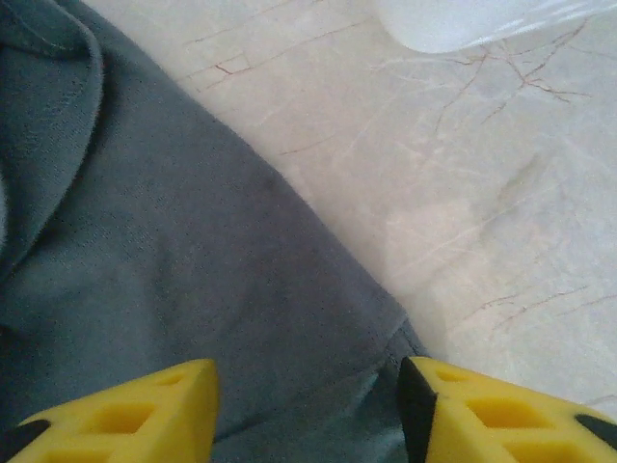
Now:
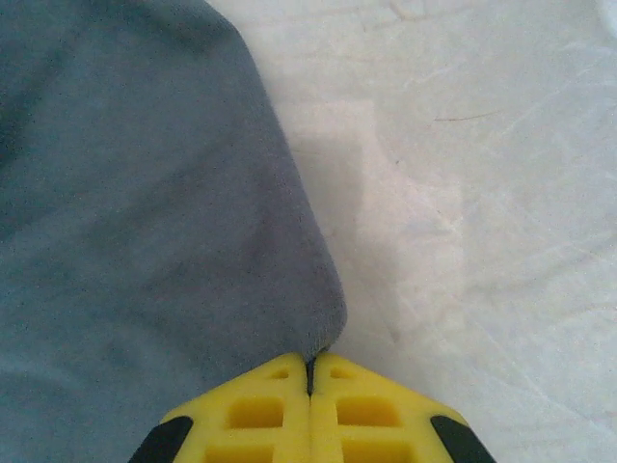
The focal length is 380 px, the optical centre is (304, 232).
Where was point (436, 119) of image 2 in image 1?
[278, 154]
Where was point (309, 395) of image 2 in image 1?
on the gripper
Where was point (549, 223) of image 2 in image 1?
[416, 229]
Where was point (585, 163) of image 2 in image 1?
[433, 164]
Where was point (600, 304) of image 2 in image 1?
[493, 301]
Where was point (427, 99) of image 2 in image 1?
[265, 139]
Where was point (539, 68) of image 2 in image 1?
[362, 88]
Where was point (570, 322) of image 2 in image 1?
[468, 326]
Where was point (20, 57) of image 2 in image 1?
out of view
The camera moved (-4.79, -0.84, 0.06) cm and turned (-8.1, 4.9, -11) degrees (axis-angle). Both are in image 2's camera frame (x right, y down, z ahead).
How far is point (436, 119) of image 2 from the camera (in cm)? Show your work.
Same point in image 1: (278, 154)
Lens distortion: small
With the camera's turn undone = (278, 154) rotated by (8.1, -4.9, 11) degrees = (265, 88)
Parallax in x = 265 - 436 = -171 px
Pixels from centre = 265 - 304 = -39 px
Depth = (focal length × move right - pixels from centre × move ahead) / parallax = (380 × (-4.79) - (-39) × 0.06) / (-171) = (-1820.2 - (-2.34)) / (-171) = -1817.86 / (-171) = 10.6 cm
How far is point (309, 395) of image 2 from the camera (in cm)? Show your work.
Same point in image 1: it moves with the camera, so can't triangulate
Depth by eye ≈ 7.1 cm
